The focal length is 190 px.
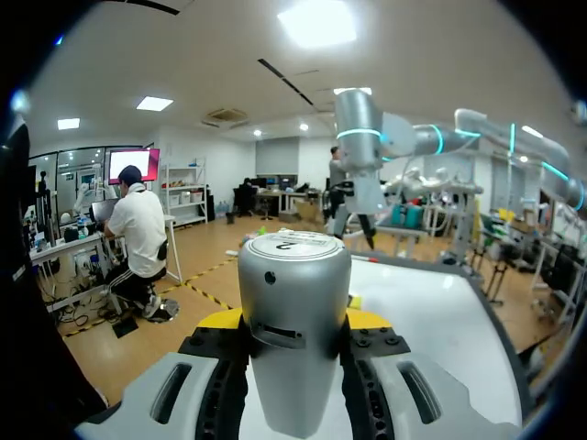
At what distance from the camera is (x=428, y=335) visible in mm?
303

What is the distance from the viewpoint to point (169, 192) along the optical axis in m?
3.838

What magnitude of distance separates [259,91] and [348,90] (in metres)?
3.071

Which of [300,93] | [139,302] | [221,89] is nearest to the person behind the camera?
[139,302]

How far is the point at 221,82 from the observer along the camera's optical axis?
7.133 feet

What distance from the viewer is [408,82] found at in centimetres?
186.2

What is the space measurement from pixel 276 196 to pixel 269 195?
0.222 m

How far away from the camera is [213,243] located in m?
3.182

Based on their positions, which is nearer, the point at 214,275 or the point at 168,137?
the point at 214,275

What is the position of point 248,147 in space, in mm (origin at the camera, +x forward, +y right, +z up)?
(5823, -1634, 2604)

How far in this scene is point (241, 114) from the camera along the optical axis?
3578mm

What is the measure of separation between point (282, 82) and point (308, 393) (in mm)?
3232

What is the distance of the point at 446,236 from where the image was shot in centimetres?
391.7

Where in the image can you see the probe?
(293,331)

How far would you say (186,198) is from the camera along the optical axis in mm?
4133

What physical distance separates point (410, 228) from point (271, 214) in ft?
15.272

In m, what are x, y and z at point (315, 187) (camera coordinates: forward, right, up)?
(5.519, 0.485, 1.138)

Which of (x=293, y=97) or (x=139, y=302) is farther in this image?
(x=293, y=97)
